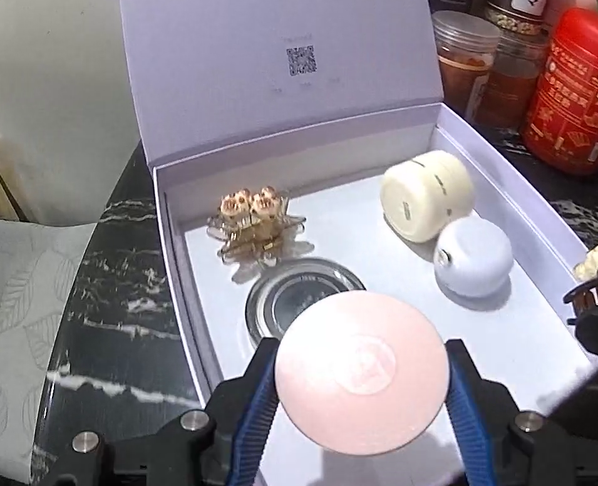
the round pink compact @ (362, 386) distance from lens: 97 mm
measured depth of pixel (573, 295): 100 mm
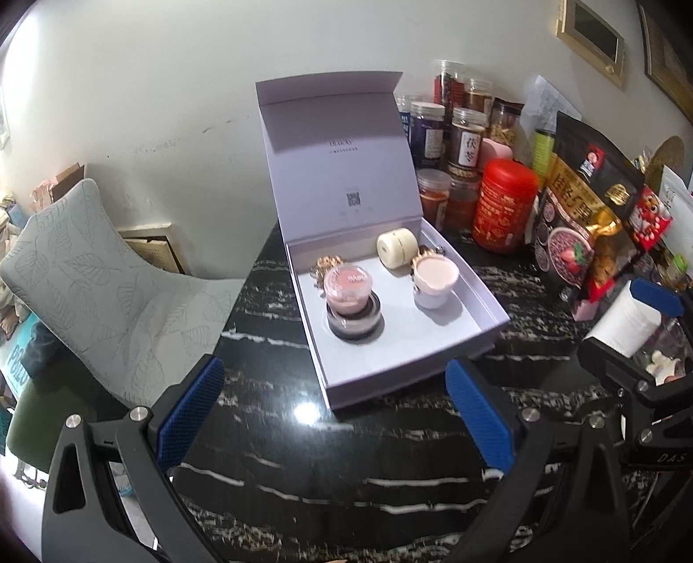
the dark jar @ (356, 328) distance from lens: 313 mm
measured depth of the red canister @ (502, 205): 375 mm
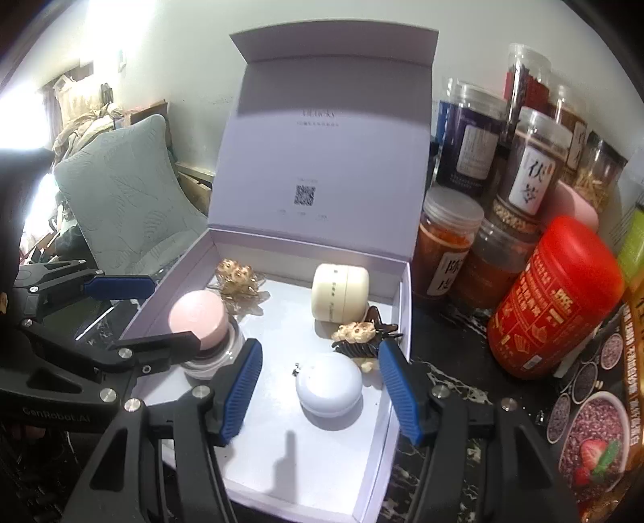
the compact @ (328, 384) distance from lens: 163 mm
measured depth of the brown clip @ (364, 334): 175 mm
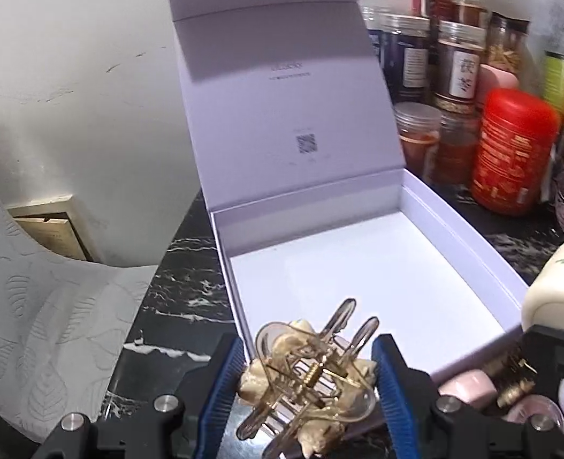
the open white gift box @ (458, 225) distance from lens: 285 mm
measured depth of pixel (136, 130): 584 mm
